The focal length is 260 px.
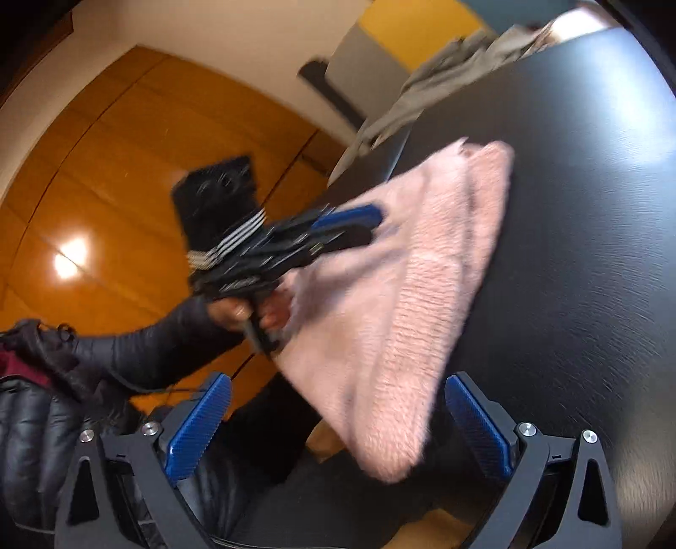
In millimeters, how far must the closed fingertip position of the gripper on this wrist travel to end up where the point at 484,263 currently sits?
117

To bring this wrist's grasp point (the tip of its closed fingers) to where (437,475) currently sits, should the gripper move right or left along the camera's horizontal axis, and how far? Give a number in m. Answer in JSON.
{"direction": "right", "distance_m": 0.055}

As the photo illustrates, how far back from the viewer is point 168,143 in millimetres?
1009

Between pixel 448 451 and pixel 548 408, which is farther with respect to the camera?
pixel 448 451

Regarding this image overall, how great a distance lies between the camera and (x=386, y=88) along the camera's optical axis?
33.66 inches

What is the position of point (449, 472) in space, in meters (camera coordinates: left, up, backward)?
(-0.060, -0.093, -0.107)

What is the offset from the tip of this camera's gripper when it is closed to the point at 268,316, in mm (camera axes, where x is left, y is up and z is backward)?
(69, 17, -125)

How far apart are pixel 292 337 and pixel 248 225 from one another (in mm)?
127

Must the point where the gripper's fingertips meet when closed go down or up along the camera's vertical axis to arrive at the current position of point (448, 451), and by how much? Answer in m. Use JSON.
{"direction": "down", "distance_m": 0.048}

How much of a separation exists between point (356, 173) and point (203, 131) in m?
1.078

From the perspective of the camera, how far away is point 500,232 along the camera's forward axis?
0.509 feet

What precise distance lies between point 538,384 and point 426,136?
0.413 metres

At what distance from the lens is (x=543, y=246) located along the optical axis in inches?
4.66

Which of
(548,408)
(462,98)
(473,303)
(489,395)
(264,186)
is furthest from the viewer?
(264,186)

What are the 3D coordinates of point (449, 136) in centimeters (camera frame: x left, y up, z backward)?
(-15.6, 22.2, -28.5)

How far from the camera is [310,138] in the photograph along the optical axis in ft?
4.559

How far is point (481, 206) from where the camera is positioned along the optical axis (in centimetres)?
16.7

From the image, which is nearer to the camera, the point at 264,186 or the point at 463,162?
the point at 463,162

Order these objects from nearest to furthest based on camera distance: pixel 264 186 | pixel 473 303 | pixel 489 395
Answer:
pixel 489 395, pixel 473 303, pixel 264 186

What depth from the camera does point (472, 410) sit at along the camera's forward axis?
0.083m

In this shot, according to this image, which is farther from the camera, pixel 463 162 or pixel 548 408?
pixel 463 162

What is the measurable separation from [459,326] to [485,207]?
0.311 ft

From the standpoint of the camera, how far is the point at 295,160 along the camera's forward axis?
1.359 meters

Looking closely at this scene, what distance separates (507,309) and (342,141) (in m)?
1.710

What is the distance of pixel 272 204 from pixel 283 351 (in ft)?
3.936

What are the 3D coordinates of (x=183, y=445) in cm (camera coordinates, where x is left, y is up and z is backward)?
(5.0, -4.8, -6.4)

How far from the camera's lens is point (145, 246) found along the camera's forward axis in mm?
982
